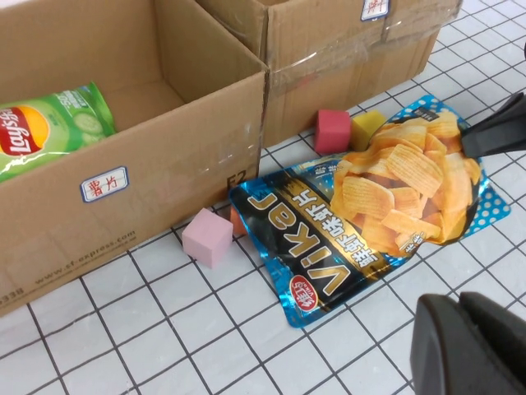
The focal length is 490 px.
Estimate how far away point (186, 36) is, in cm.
53.3
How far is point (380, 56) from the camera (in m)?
0.57
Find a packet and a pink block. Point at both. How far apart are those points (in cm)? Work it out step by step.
Packet: at (333, 221), depth ≈ 48.4 cm
Pink block: at (207, 238), depth ≈ 46.6 cm
Gap in the image plane ≈ 12.2 cm
Depth gap = 48.4 - 46.6 = 1.8 cm
Distance = √(gap in the image plane² + depth gap²) = √(12.2² + 1.8²) = 12.3 cm
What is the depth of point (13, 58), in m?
0.50
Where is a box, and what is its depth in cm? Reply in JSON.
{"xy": [182, 85], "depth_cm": 59.8}
